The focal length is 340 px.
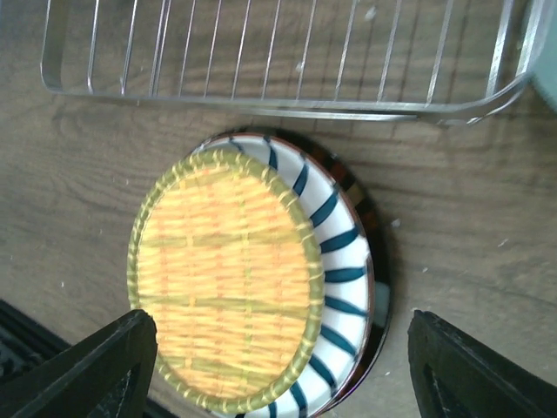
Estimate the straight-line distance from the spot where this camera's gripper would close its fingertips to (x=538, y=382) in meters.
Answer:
0.057

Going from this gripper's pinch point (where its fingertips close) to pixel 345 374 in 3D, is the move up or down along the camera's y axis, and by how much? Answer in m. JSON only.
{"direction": "down", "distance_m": 0.061}

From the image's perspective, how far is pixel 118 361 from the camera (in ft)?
0.246

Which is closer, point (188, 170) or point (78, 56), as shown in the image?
point (188, 170)

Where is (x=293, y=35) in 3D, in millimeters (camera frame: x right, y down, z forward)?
(14, -141, 275)

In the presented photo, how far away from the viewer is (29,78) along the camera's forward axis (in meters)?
0.496

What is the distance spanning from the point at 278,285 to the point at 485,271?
0.126 metres

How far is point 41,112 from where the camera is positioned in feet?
1.561

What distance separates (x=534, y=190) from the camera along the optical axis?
7.60 inches

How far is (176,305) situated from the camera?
0.870 feet

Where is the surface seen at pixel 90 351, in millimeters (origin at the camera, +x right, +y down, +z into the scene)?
(-37, 28, 67)

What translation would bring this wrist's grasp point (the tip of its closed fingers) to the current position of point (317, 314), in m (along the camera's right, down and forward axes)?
(0.021, 0.025, 0.094)

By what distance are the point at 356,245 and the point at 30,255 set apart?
1.616 feet

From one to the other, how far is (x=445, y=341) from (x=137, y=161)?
358 mm

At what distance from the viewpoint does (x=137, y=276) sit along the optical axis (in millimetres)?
280

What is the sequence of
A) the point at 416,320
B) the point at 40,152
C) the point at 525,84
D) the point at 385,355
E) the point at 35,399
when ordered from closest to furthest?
the point at 35,399, the point at 416,320, the point at 525,84, the point at 385,355, the point at 40,152

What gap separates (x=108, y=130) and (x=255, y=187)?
10.42 inches

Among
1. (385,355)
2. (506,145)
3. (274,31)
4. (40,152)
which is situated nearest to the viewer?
(506,145)

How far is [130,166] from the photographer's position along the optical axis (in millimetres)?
373

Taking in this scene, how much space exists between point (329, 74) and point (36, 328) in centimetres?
50.7

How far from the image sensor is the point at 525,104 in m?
0.196

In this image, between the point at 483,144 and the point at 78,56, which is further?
the point at 78,56

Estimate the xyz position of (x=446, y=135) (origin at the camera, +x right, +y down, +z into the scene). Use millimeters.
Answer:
(109, -47, 217)

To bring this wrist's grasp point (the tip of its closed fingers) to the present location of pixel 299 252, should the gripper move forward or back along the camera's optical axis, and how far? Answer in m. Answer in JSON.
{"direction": "forward", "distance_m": 0.106}

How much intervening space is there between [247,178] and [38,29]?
48.2cm

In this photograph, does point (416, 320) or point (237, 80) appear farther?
point (237, 80)

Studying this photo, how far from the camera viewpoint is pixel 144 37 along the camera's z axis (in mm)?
369
